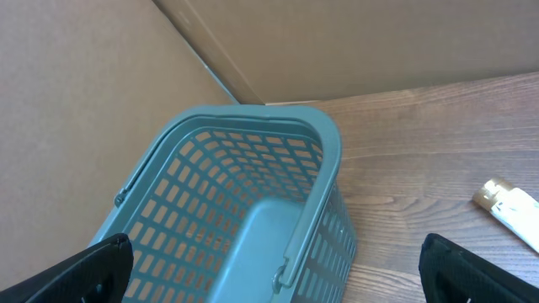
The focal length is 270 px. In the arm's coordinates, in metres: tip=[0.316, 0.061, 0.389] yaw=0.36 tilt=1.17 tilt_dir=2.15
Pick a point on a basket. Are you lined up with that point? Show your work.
Basket: at (328, 160)
Spot straight below the gripper: below the image
Offset right in the image ≈ 0.000 m
Offset up in the image ≈ 0.116 m
Image right, in the arm's axes = (cos(yaw), sin(yaw)) = (cos(0.36), sin(0.36)) = (0.936, 0.352)
Image up, in the arm's axes = (-sin(yaw), cos(yaw)) = (-0.352, 0.936)
Move = offset right × image right + offset up × image up = 0.000 × (0.936, 0.352) + 0.116 × (-0.352, 0.936) = (-0.041, 0.109) m
Target = tip + move = (0.316, 0.061) + (-0.041, 0.109) = (0.275, 0.170) m
Distance to move = √((-0.041)² + 0.109²) = 0.116 m
Lined up (within 0.02 m)? 0.116 ≥ 0.02, so no
